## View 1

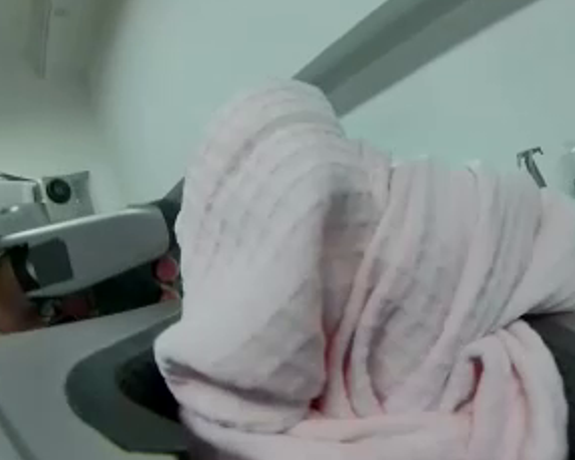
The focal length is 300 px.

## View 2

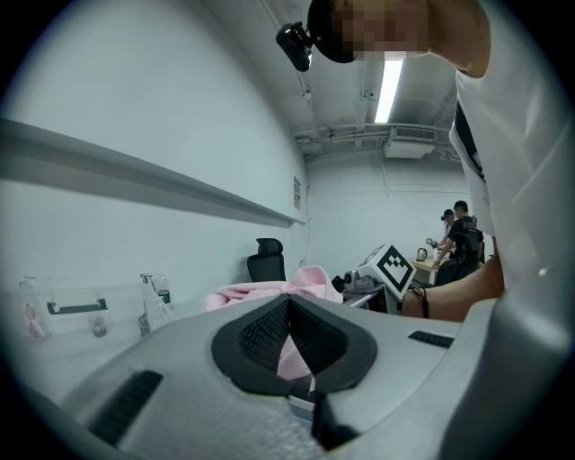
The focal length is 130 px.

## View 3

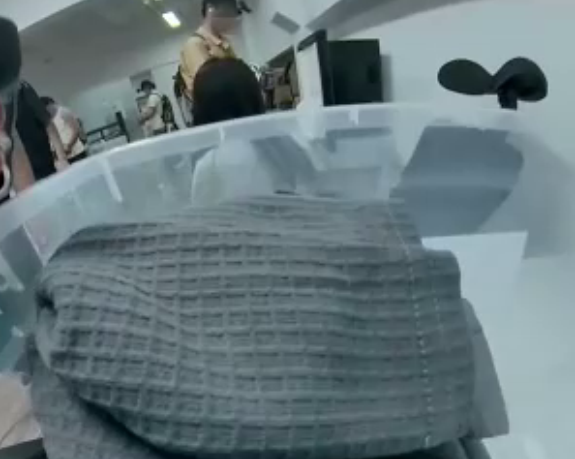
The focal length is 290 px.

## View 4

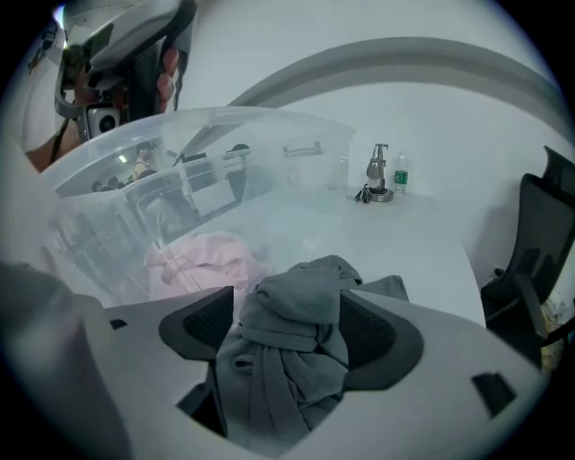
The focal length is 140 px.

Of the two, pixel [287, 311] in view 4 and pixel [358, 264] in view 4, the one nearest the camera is pixel [287, 311] in view 4.
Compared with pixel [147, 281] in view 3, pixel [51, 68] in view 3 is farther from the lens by 334.2 centimetres.
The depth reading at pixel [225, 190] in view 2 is 84.5 centimetres.
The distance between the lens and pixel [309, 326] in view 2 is 7.8 centimetres.
